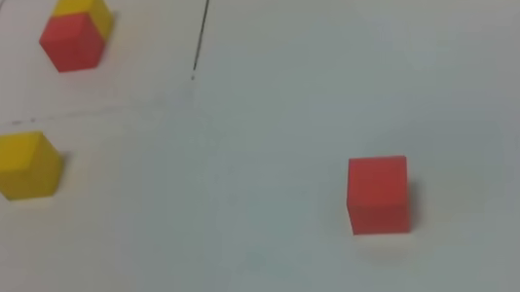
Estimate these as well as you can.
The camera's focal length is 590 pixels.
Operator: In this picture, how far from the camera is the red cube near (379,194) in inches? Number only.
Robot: 15.5
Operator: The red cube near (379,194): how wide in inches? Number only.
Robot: 1.6
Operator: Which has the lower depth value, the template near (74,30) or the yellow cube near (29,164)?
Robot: yellow cube
